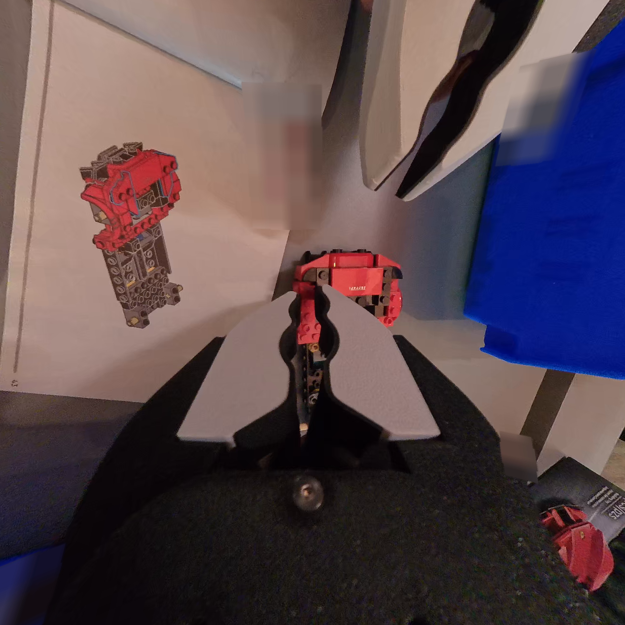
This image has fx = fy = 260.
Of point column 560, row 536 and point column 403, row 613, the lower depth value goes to point column 403, row 613.
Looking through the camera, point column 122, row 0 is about 111 mm away.
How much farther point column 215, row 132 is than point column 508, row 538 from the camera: 90 mm.
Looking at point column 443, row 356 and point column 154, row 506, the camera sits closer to point column 154, row 506.
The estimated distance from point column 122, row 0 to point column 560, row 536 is 506 mm.
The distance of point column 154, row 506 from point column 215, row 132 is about 159 mm.
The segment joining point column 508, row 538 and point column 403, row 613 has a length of 24 mm.
